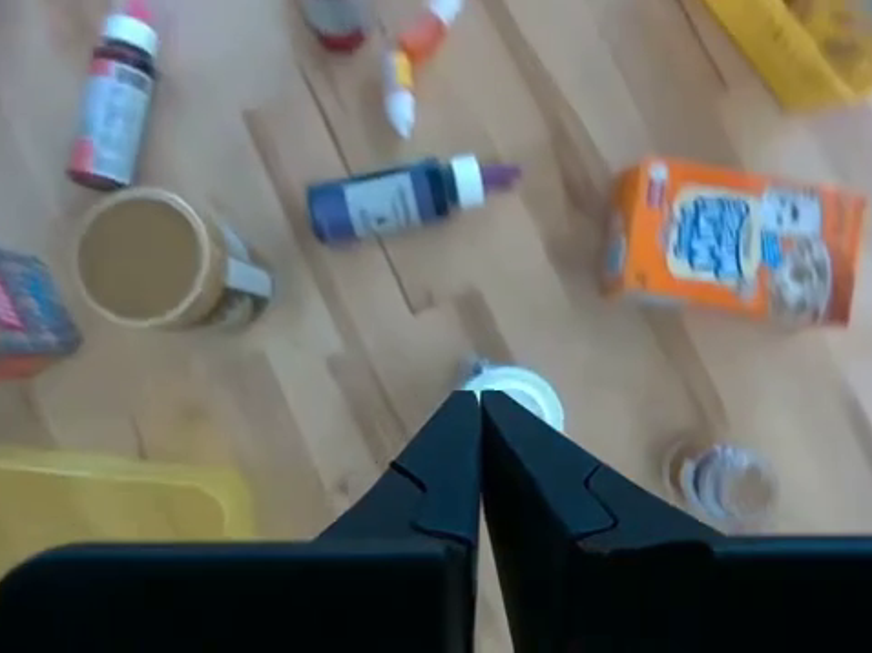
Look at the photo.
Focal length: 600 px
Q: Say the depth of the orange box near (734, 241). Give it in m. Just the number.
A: 0.309
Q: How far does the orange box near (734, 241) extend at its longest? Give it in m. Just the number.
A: 0.128
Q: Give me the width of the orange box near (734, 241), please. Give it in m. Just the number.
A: 0.074
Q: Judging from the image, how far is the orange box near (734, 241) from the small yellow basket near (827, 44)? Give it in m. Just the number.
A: 0.122
